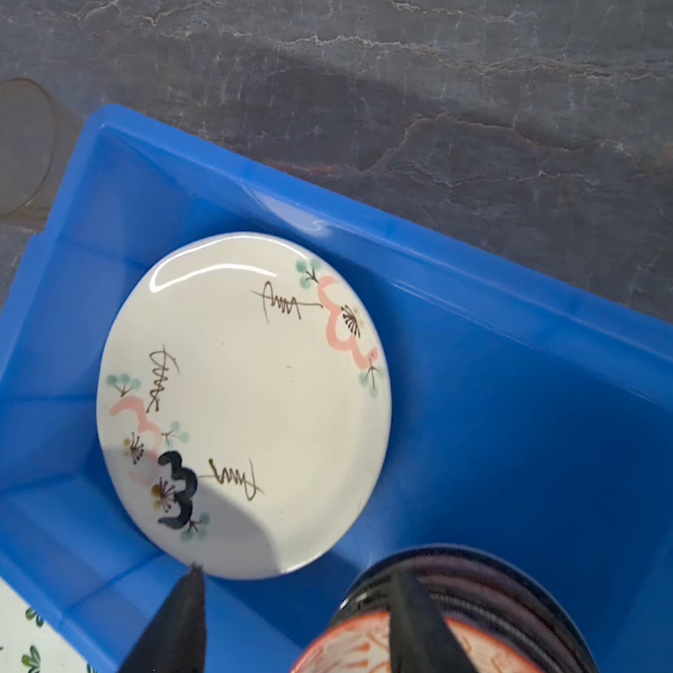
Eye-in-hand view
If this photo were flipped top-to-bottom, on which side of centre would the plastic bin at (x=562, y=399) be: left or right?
right

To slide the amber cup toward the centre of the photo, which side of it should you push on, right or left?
left

